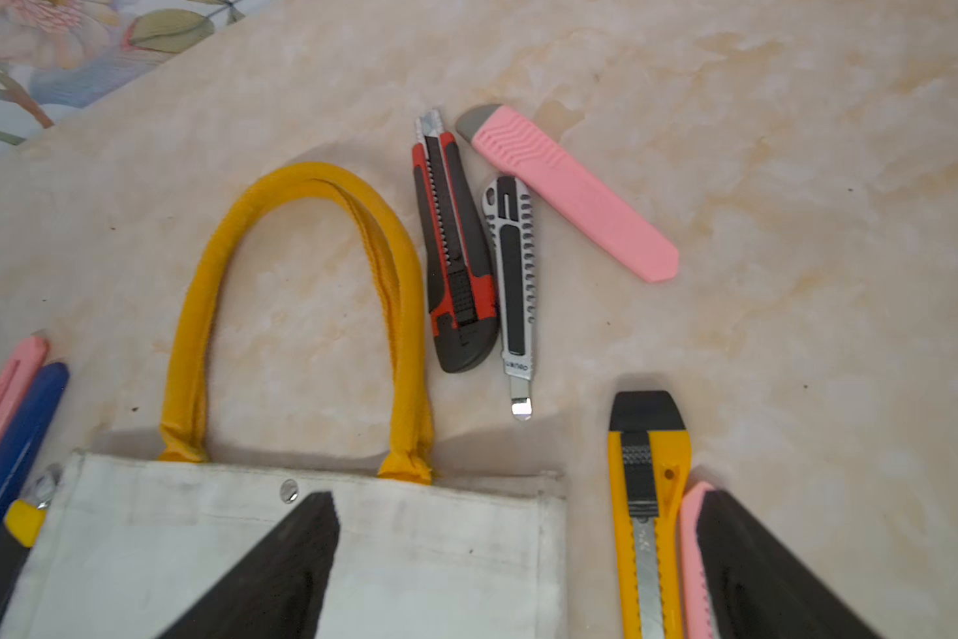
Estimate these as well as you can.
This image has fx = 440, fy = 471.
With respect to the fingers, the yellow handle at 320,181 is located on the left.
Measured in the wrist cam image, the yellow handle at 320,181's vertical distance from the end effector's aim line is 1.2 cm up.
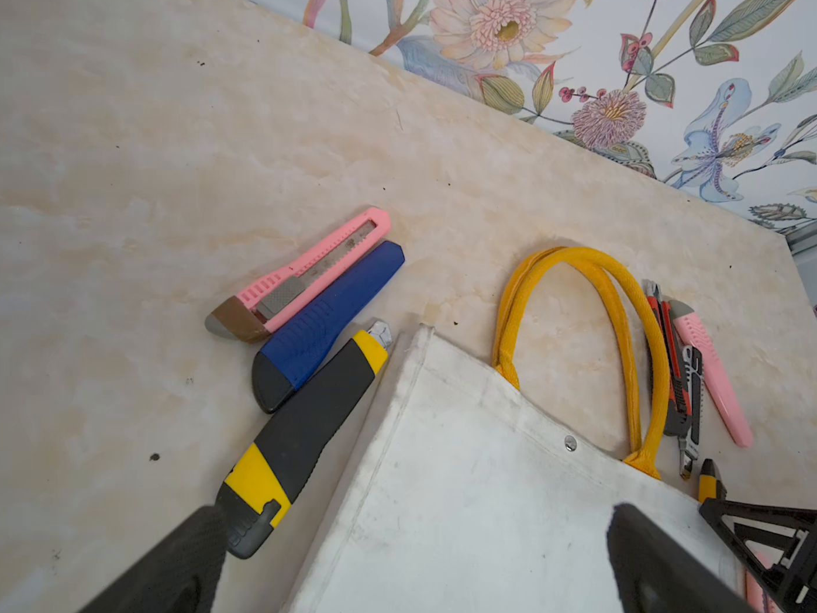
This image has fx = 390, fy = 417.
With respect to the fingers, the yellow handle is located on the right.
